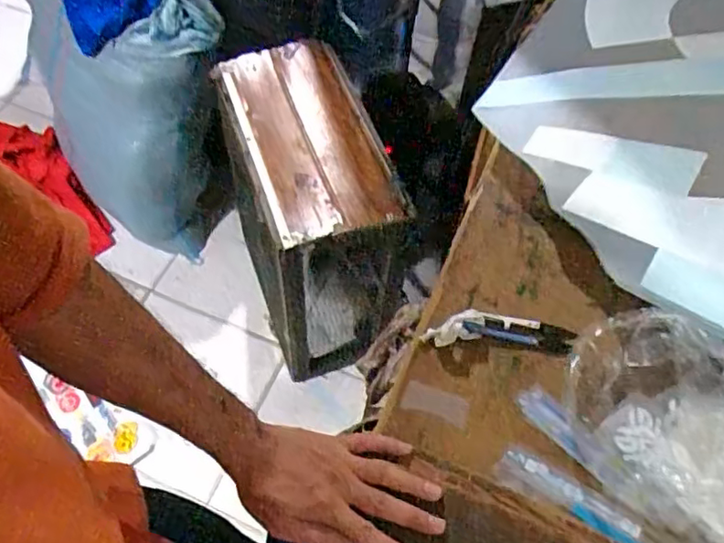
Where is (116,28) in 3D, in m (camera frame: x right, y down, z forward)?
(-0.539, -0.533, 1.303)

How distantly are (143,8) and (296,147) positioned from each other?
0.53 metres

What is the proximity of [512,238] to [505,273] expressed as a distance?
0.05 meters

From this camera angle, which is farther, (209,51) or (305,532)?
(209,51)

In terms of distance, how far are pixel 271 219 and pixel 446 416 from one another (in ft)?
1.64

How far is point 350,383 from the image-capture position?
1457 mm

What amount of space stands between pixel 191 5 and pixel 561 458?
1.18 metres

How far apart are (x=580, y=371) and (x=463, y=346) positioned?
11.6 centimetres

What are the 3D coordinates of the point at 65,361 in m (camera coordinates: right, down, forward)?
(-0.218, 0.066, 0.433)

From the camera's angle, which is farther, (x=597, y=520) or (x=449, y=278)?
(x=449, y=278)

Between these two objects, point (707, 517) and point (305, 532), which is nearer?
point (305, 532)

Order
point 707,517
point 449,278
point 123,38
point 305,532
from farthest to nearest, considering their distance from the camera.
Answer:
point 123,38 > point 449,278 > point 707,517 > point 305,532

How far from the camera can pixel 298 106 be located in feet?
3.82

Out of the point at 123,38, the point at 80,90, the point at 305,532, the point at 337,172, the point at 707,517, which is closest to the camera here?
the point at 305,532

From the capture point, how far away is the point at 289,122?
1.14m

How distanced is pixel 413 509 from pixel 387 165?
70.9 centimetres

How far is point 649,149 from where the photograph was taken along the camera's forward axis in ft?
2.39

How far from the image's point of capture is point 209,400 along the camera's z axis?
1.613 feet

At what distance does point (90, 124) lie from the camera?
1.44 meters

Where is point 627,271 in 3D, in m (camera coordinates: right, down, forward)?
(0.277, 0.000, 0.660)

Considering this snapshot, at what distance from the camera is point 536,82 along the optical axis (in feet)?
2.55

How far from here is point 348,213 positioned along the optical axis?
1050mm

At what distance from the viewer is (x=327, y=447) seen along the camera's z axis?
0.54 m
